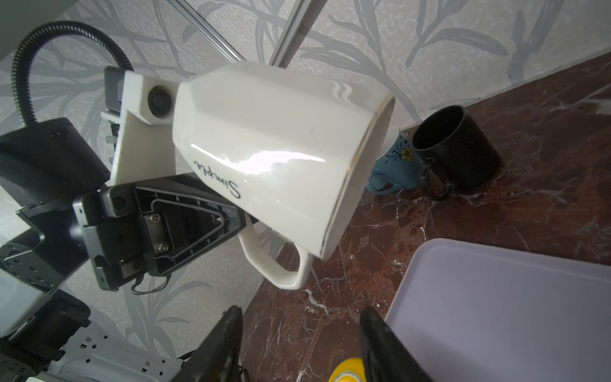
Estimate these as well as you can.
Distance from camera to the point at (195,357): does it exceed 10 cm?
no

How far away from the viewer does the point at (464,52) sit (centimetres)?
It's roughly 41.4 cm from the lens.

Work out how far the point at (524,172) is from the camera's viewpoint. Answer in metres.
Maybe 0.284 m.

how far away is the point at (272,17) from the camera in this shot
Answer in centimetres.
It's roughly 59.2 cm from the lens.

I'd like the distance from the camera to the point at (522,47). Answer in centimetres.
Roughly 36.3 cm.

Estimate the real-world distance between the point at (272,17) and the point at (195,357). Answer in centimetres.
They're about 72.6 cm apart.

